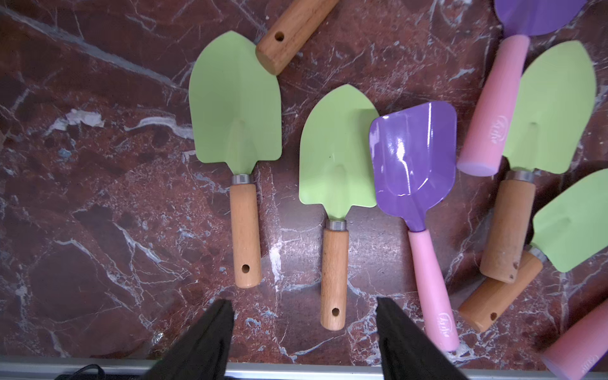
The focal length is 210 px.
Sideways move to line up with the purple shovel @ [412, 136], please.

About 8.8 cm right, I think.

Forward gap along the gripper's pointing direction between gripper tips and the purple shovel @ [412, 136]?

10.8 cm forward.

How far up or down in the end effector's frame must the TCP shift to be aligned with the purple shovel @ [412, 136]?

The gripper should go 4.6 cm up.

